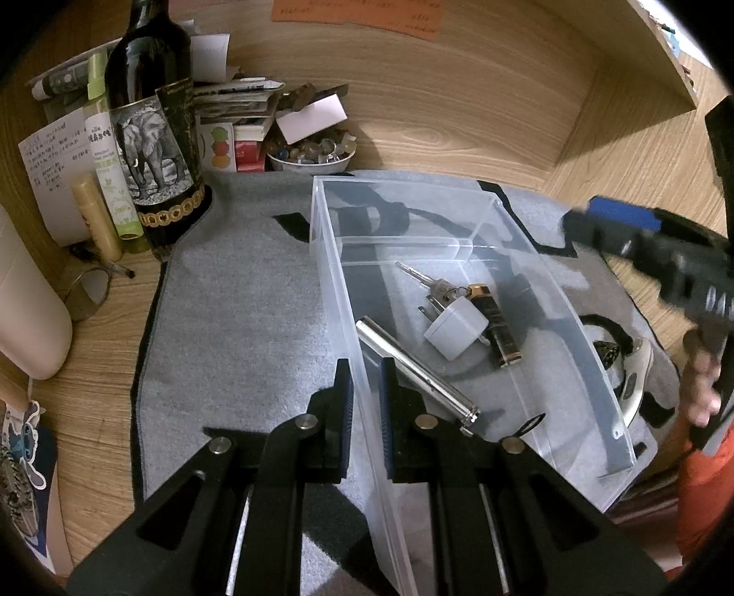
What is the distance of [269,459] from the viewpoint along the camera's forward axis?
0.192ft

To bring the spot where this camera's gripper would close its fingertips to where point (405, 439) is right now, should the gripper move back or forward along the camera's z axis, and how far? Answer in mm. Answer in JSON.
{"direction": "back", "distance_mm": 58}

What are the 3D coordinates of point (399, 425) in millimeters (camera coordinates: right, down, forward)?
(9, 38, 77)

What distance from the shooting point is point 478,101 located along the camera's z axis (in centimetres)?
32.8

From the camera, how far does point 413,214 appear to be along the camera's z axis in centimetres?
22.6

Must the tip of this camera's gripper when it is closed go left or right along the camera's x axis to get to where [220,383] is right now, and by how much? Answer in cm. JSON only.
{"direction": "left", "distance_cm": 9.6}

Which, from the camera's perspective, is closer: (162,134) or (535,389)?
(162,134)

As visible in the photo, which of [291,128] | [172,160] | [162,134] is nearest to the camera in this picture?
[162,134]

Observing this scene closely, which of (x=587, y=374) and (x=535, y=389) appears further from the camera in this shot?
(x=535, y=389)

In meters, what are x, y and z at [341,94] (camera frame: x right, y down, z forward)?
(-0.032, -0.249, 0.282)

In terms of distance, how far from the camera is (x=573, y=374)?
15.7 cm

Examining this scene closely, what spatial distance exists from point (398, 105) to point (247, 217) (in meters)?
0.257

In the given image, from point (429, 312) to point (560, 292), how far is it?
106 millimetres

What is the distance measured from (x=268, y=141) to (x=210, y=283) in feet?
0.564

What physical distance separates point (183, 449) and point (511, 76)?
0.569 metres

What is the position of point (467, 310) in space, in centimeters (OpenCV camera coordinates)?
(6.6, 0.9, 18.1)

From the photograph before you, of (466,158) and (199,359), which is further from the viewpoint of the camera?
(466,158)

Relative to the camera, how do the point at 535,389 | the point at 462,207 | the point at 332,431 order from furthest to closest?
1. the point at 462,207
2. the point at 535,389
3. the point at 332,431

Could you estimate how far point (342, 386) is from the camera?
0.096 metres

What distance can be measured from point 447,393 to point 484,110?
16.21 inches

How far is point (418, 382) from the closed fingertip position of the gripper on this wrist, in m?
0.059

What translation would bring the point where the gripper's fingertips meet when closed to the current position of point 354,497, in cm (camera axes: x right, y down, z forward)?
(-0.8, 8.3, 0.5)

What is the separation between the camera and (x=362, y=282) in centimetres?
23.3

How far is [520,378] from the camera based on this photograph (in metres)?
0.203

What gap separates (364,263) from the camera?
0.247 meters

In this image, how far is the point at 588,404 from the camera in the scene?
0.141 meters

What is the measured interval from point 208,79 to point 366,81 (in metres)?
0.205
